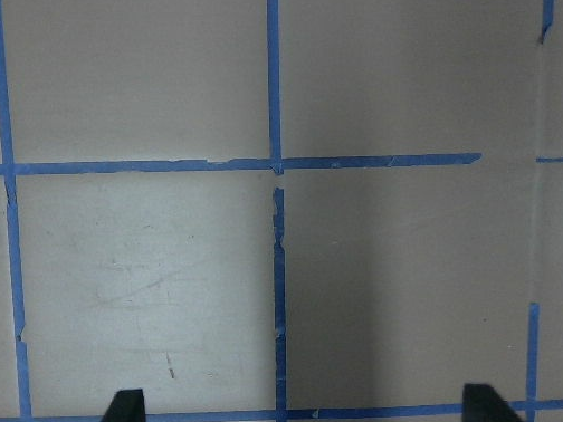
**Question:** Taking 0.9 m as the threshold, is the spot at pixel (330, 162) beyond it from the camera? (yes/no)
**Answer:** no

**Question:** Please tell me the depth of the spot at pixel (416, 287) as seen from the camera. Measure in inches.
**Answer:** ~19.4 in

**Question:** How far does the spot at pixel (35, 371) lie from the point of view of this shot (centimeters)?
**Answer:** ~47.8 cm

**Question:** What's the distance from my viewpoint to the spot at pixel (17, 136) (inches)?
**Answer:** ~17.9 in

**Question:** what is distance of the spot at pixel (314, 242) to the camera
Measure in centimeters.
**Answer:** ~48.1 cm

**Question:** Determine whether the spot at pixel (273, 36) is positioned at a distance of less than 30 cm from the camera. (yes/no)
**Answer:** no

